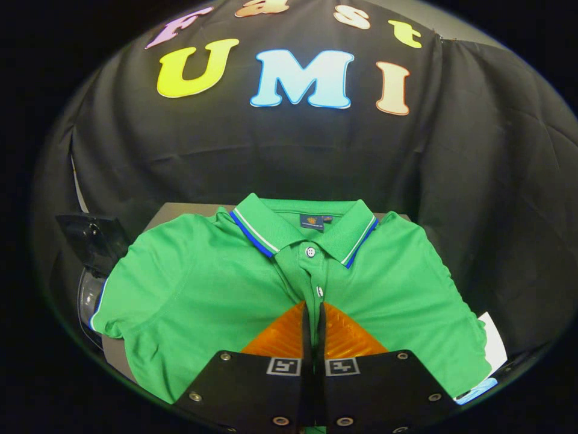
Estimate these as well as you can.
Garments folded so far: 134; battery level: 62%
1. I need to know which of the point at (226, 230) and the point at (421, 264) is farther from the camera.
the point at (226, 230)
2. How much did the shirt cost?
I can't tell from the view.
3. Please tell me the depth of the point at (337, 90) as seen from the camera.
approx. 551 mm
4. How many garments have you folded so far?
I have folded 134 garments so far.
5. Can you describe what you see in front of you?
A green short-sleeved shirt with a collar is laid out in front of my gripper, which has orange fingers with black edges. Behind it hangs a black cloth with colourful cut-out letters on it. The view is rounded, with dark corners.
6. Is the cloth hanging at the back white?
No, it's black.
